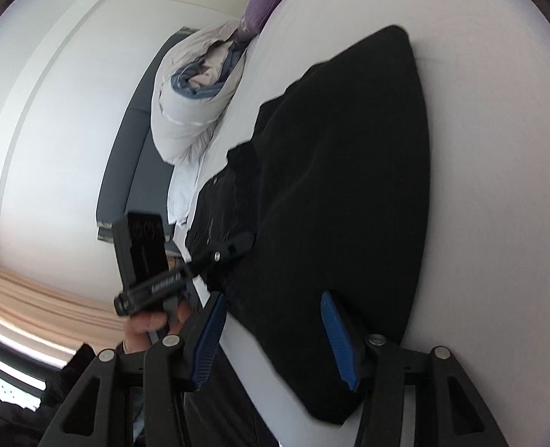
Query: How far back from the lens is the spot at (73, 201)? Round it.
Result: Around 1.20 m.
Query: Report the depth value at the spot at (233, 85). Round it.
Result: Maybe 0.69 m.
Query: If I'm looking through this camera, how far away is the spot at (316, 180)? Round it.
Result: I'd estimate 0.13 m.
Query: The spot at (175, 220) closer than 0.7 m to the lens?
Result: no
